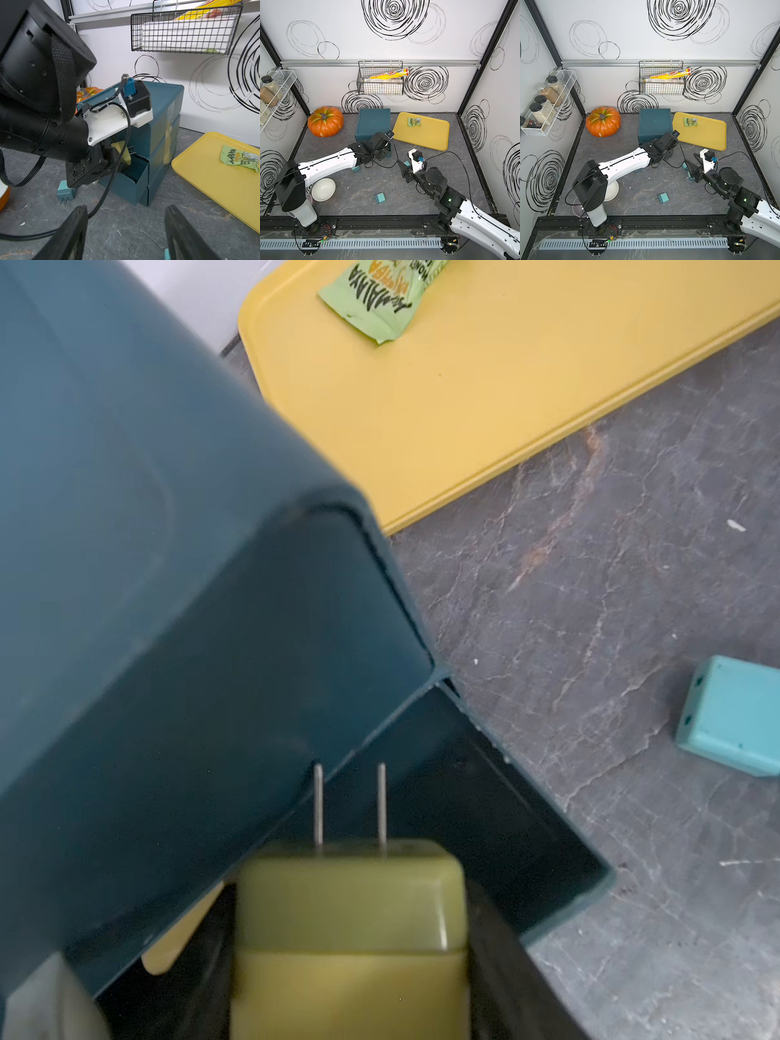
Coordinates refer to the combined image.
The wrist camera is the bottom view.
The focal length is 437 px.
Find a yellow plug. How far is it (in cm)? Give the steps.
Location: (349, 908)
Opposite edges: (236, 902), (467, 902)
Size in pixels = 467 − 236 = 231 px
Physical size ≈ 4.0 cm
Distance from the camera = focal length × physical size / size in pixels = 437 × 4.0 / 231 = 7.6 cm
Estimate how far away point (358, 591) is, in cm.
5.7
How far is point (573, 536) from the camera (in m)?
0.25
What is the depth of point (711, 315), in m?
0.25
